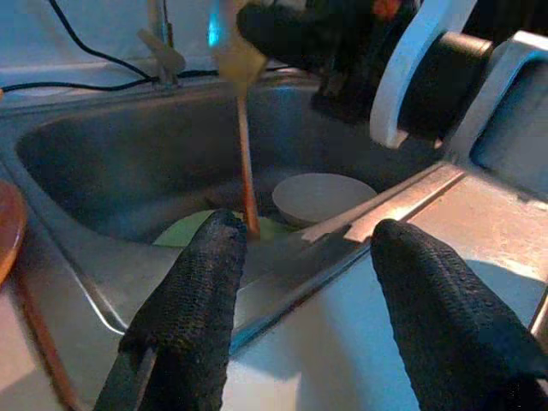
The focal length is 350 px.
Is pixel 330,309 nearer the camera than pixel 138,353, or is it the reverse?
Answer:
Pixel 138,353
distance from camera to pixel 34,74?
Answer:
0.443 m
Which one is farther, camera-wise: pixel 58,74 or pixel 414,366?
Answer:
Pixel 58,74
